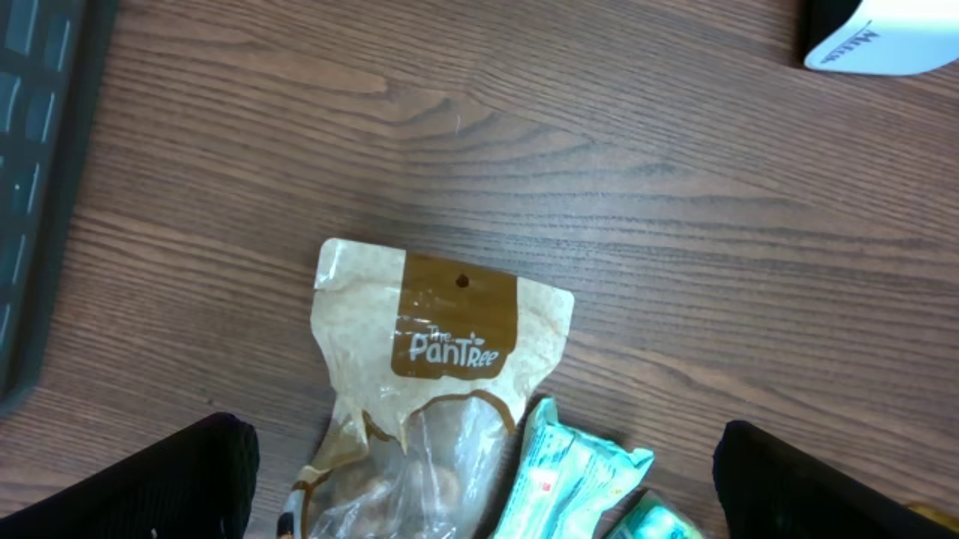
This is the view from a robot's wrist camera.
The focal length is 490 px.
Work out how far the pantree pouch at pixel (441, 331) is from the camera's viewpoint. Use inches.
Answer:
I'd say 10.0 inches.
In which lateral direction, left or right, does the pantree pouch at pixel (441, 331) sit relative to the gripper?
Answer:
Looks like left.
